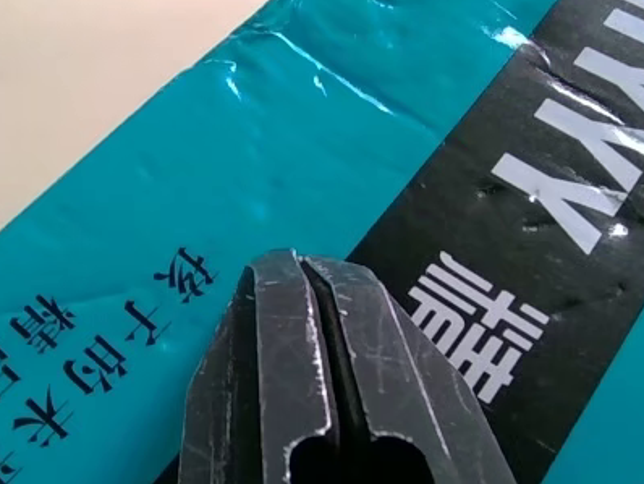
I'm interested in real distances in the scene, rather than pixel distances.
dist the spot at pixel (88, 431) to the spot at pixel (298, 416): 0.053 metres.
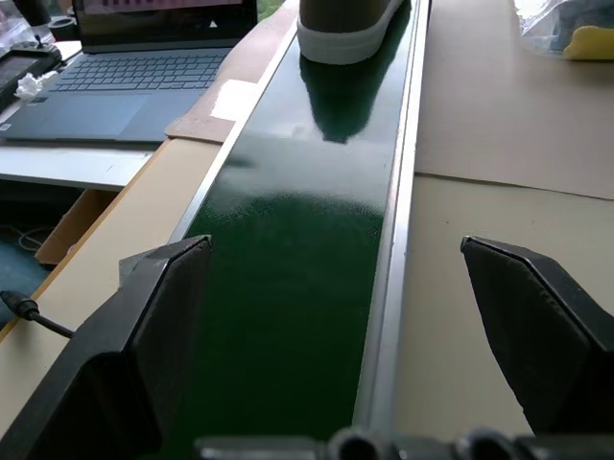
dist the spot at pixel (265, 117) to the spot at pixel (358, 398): 0.150 metres.
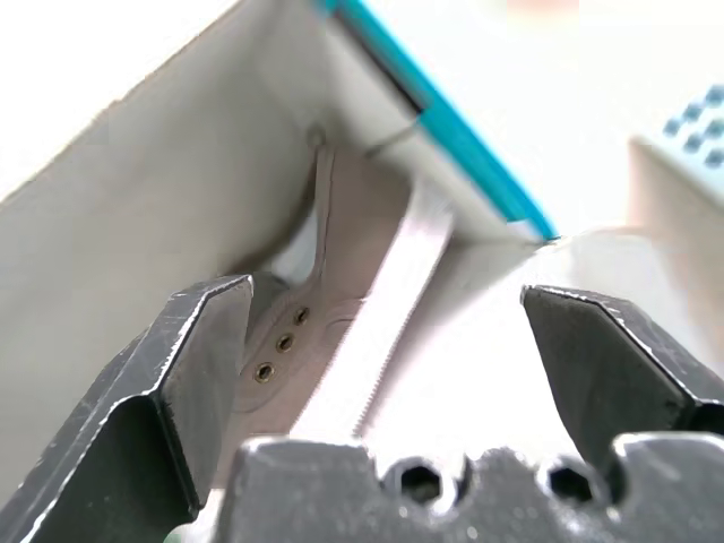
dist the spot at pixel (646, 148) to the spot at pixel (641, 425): 0.254 metres.
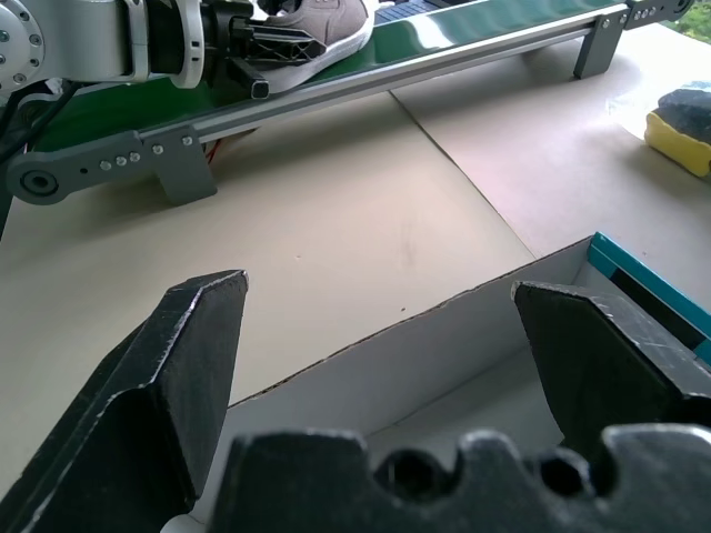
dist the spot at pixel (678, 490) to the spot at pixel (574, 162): 0.408 metres.
